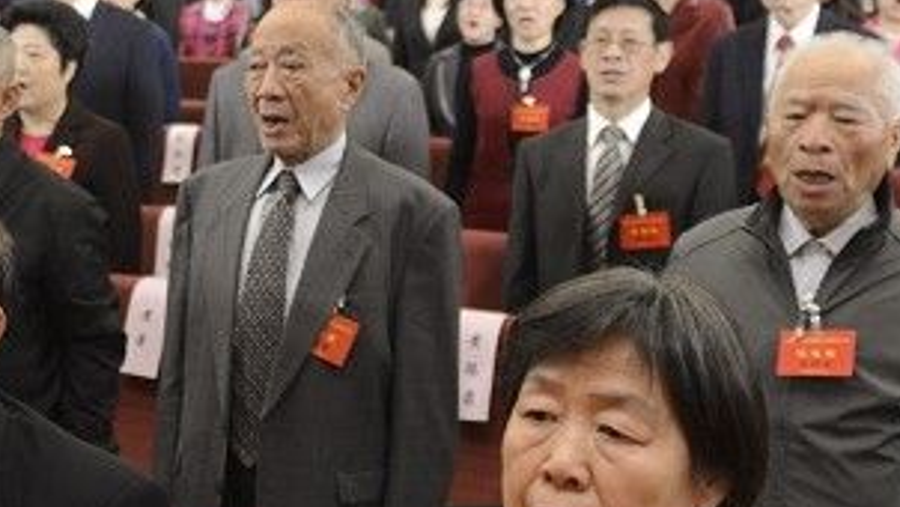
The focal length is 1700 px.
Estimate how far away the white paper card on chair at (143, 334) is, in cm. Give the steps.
Edges: (148, 276), (140, 378)
Real size ~ 22.4 cm
Size in pixels = sqrt((148 - 140)**2 + (378 - 276)**2) = 102 px
Depth = focal length * real size / size in pixels = 1700 * 22.4 / 102 = 373.3 cm
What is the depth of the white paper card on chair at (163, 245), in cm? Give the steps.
Edges: (167, 205), (158, 277)
Real size ~ 18.8 cm
Size in pixels = sqrt((167 - 158)**2 + (277 - 205)**2) = 73 px
Depth = focal length * real size / size in pixels = 1700 * 18.8 / 73 = 437.8 cm
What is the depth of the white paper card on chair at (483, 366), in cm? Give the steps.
Edges: (483, 310), (469, 423)
Real size ~ 24.3 cm
Size in pixels = sqrt((483 - 469)**2 + (423 - 310)**2) = 114 px
Depth = focal length * real size / size in pixels = 1700 * 24.3 / 114 = 362.4 cm
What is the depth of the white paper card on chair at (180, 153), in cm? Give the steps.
Edges: (182, 122), (175, 184)
Real size ~ 20.4 cm
Size in pixels = sqrt((182 - 175)**2 + (184 - 122)**2) = 62 px
Depth = focal length * real size / size in pixels = 1700 * 20.4 / 62 = 559.4 cm
